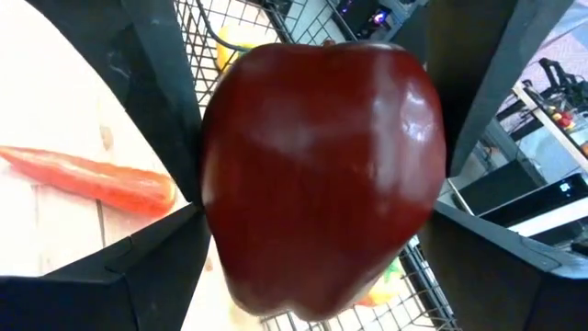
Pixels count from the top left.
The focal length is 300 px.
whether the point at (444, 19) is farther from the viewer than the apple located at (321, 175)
yep

